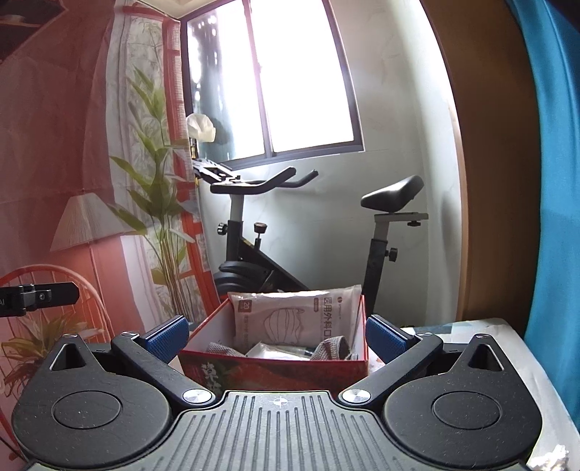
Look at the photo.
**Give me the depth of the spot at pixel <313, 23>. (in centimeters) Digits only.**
113.7

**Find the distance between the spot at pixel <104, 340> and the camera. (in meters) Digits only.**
0.584

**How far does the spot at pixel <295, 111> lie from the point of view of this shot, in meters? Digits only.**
1.337

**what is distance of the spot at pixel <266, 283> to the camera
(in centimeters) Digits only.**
109.9

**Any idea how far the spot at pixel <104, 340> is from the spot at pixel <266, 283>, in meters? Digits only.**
0.669

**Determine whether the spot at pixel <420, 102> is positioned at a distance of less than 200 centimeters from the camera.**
Yes

